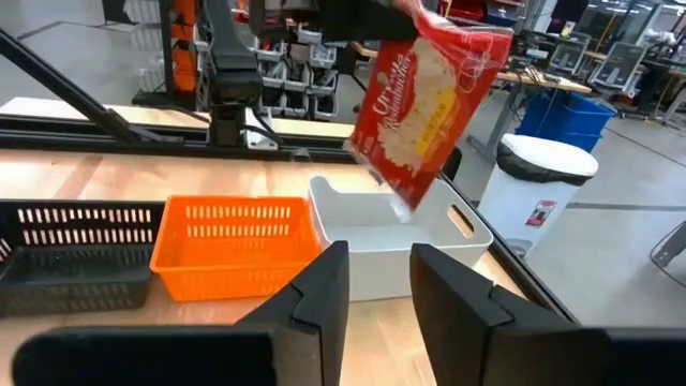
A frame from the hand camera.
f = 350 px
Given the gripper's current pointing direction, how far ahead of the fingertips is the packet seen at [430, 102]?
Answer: 16.4 cm.
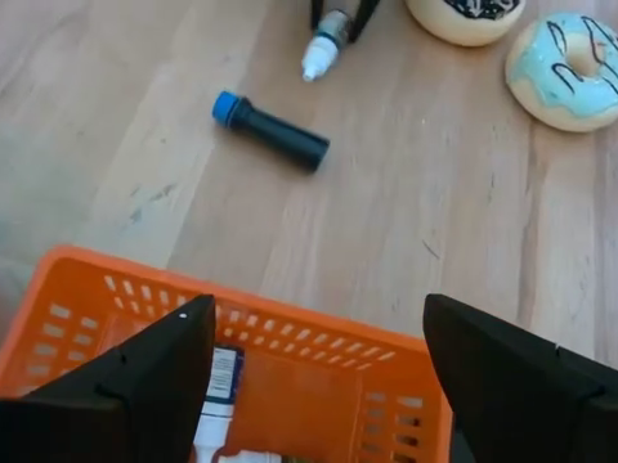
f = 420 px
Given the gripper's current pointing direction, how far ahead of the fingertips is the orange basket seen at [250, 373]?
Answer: 6.5 cm.
